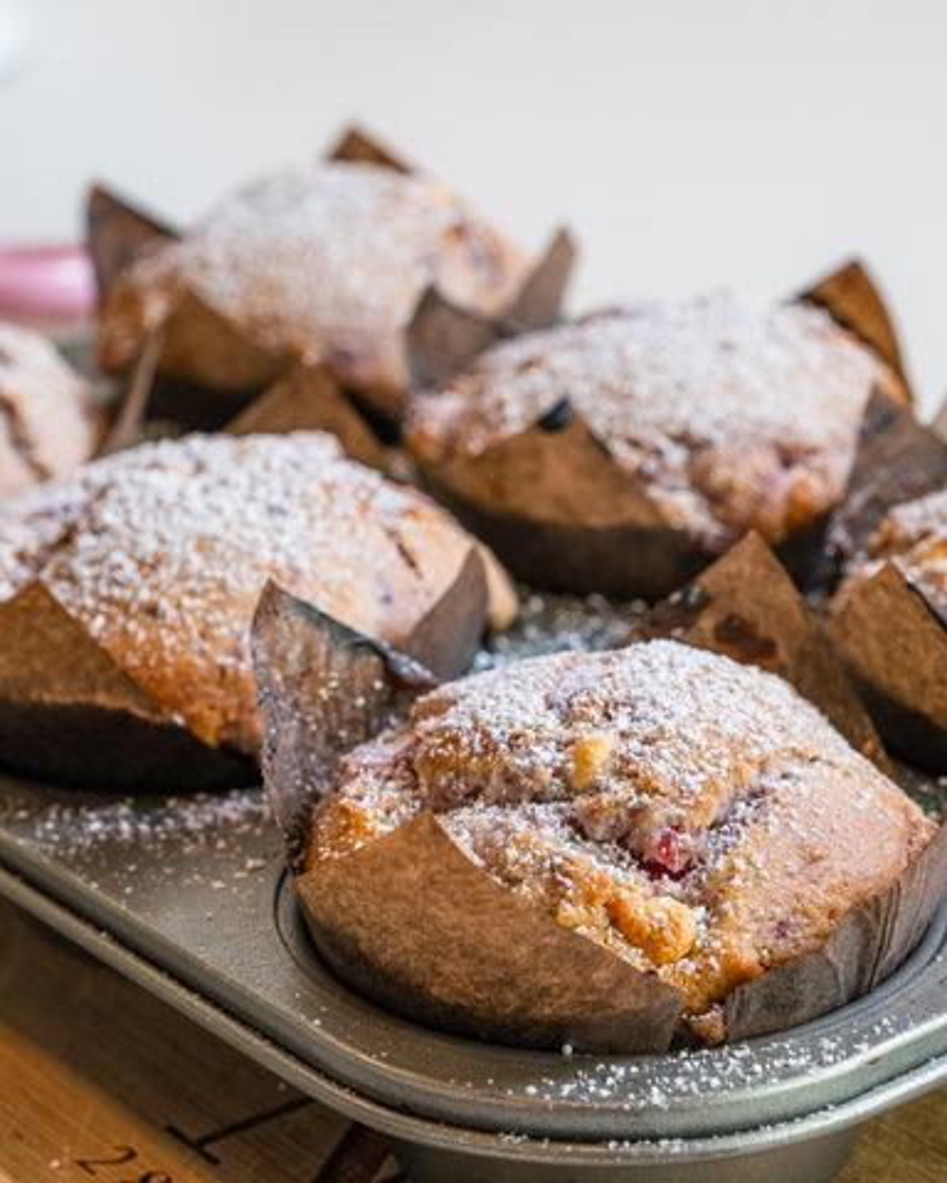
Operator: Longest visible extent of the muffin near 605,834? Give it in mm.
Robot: 72mm
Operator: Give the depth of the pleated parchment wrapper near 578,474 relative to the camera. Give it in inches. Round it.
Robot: 15in
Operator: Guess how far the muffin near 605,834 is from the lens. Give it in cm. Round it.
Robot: 29cm
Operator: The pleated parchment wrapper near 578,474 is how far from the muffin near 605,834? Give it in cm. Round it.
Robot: 10cm
